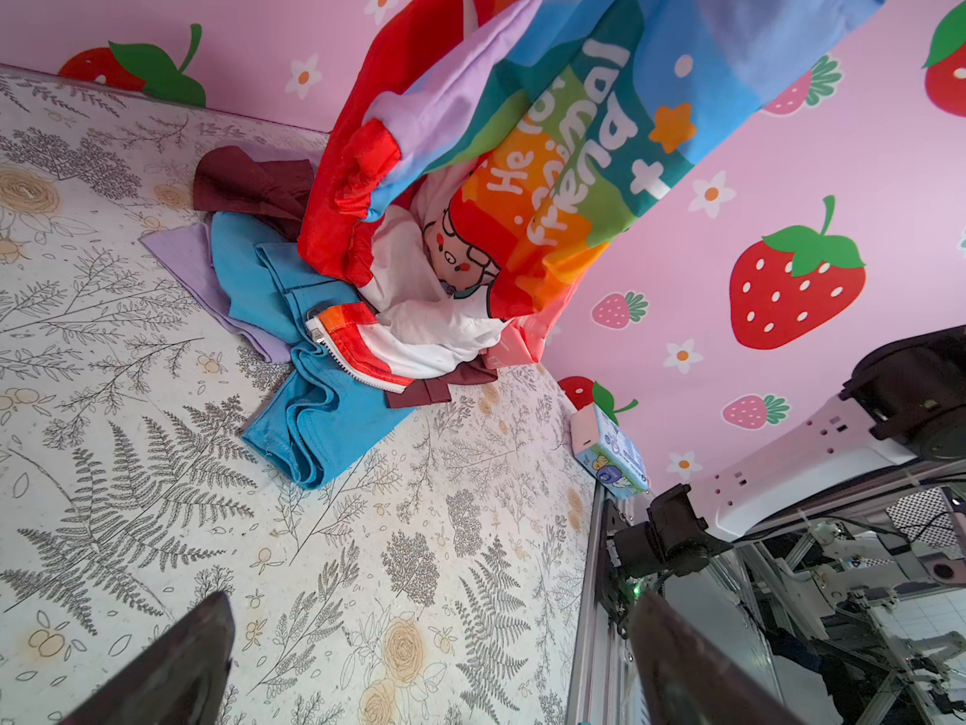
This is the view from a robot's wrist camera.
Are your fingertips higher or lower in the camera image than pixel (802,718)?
higher
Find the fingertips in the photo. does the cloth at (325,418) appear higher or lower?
higher
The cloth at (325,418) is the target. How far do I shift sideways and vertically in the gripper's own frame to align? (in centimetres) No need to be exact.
left by 9cm and down by 10cm
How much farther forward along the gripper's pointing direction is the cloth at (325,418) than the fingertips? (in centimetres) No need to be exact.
24cm
